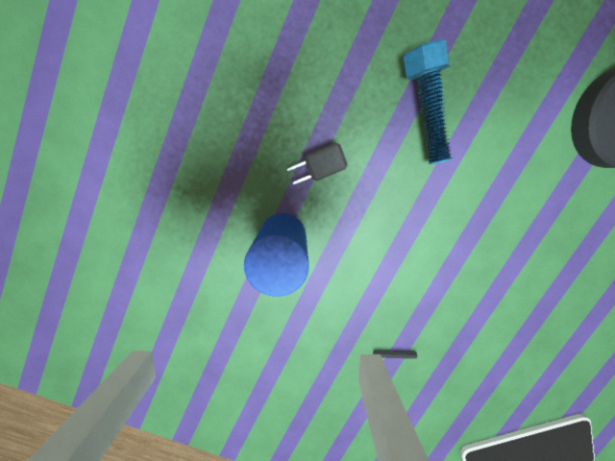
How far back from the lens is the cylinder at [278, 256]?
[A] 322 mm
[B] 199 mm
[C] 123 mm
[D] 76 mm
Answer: B
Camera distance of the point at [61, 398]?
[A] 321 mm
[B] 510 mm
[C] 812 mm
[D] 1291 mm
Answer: A
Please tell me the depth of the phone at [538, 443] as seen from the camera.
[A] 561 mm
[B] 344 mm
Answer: B
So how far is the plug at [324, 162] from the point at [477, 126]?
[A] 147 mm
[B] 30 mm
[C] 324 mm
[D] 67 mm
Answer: A
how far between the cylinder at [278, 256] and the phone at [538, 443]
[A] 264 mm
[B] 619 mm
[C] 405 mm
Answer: C
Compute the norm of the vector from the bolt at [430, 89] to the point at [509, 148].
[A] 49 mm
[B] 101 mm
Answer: B
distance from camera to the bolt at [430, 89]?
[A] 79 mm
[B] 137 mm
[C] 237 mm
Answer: C
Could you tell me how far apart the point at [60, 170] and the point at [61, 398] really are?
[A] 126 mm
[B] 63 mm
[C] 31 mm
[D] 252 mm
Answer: D
